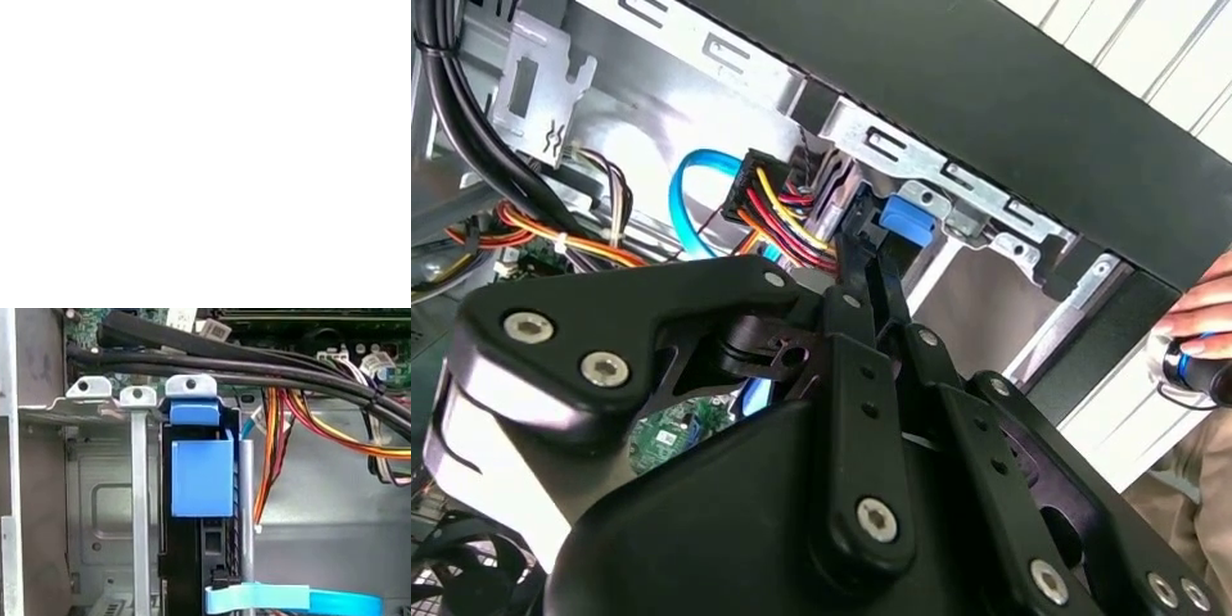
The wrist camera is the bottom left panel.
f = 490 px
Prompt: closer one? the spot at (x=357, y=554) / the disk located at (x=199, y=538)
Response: The disk located at (x=199, y=538)

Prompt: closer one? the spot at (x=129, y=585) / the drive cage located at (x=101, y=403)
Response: The drive cage located at (x=101, y=403)

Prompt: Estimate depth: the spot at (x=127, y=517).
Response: 31.9 cm

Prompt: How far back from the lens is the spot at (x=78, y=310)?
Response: 29.8 cm

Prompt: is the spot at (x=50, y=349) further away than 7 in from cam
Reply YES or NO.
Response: YES

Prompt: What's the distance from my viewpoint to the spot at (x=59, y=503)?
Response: 29.7 cm

